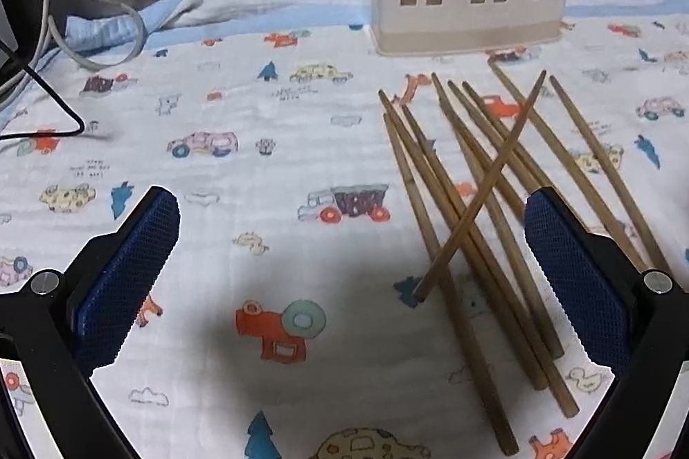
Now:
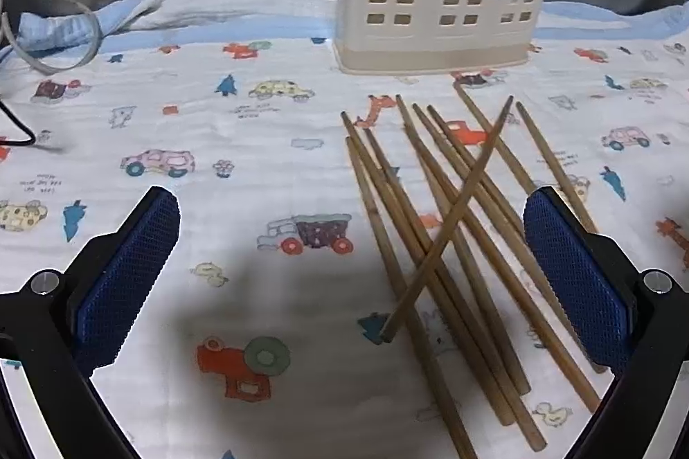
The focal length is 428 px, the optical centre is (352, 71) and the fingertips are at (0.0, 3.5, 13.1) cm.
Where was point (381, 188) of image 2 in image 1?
[418, 160]
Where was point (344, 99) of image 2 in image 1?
[381, 79]
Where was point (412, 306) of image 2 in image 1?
[445, 269]
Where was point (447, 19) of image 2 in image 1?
out of view
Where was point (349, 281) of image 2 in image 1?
[385, 246]
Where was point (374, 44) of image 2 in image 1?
[409, 26]
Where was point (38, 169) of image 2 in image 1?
[87, 156]
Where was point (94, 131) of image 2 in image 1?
[141, 119]
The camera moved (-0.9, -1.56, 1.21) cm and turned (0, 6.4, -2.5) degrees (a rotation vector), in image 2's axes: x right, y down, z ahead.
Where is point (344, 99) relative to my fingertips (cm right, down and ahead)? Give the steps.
Same point in image 1: (381, 79)
Lens distortion: small
Corrected for the turn = (381, 79) rotated by (0, -6.4, 2.5) degrees = (333, 79)
Parallax in y = 79 - 99 = -20 px
Pixels from centre = 79 - 71 = 8 px
Depth = (focal length · move down - pixels from centre · move ahead) / parallax = (428 · (-1.56) - 8 · 1.21) / (-20) = (-667.68 - 9.68) / (-20) = -677.36 / (-20) = 33.9 cm
Right of the camera = (x - centre x) · depth / focal length = (344 - 352) · 33.9 / 428 = -0.6 cm
Down from the camera = (y - centre y) · depth / focal length = (99 - 71) · 33.9 / 428 = 2.2 cm
Offset = (right, down, depth) - fingertips = (-0.6, 2.2, 33.9) - (0.0, 3.5, 13.1) = (-0.6, -1.3, 20.8) cm
Between the fingers? no
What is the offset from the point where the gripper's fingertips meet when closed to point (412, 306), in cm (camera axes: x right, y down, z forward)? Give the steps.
Same point in image 1: (445, 269)
Lens distortion: too large to triangulate
Depth by eye ≈ 19.6 cm
Right of the camera ≈ 3.1 cm
Down from the camera ≈ 12.2 cm
Offset = (right, down, depth) - fingertips = (3.1, 12.2, 19.6) - (0.0, 3.5, 13.1) = (3.1, 8.7, 6.5) cm
Between the fingers? no
